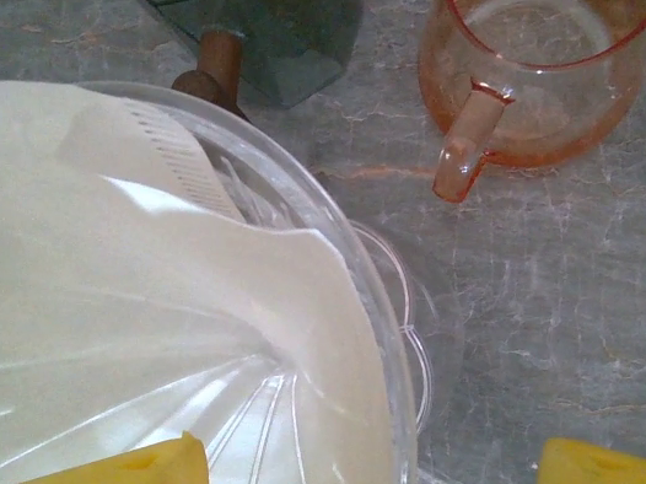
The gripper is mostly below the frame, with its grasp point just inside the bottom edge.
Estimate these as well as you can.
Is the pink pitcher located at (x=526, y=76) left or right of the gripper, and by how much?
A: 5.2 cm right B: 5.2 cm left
A

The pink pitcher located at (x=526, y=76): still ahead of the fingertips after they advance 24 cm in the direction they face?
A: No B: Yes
A

